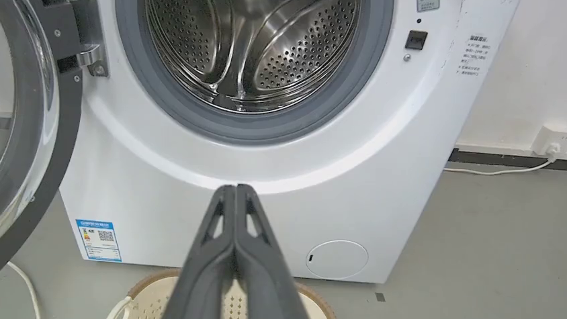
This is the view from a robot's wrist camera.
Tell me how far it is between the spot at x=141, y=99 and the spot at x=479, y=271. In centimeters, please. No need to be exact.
~78 centimeters
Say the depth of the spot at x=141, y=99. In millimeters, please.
~444 millimeters
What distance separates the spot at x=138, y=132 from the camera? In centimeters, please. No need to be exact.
~47 centimeters
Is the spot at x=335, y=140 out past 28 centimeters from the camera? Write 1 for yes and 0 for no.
1
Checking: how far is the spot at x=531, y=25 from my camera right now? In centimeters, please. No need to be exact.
~93 centimeters
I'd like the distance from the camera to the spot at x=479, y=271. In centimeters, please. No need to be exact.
~76 centimeters
